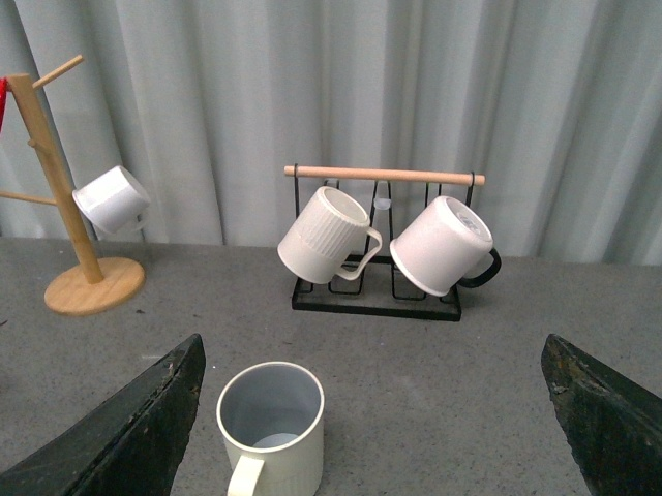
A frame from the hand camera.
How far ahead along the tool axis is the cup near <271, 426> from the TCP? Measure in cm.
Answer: 18 centimetres.
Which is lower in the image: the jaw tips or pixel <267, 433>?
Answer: Pixel <267, 433>.
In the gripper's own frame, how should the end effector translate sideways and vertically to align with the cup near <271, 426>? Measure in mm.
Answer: Left by 66 millimetres and down by 266 millimetres.
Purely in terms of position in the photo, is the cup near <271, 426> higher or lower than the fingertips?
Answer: Lower.
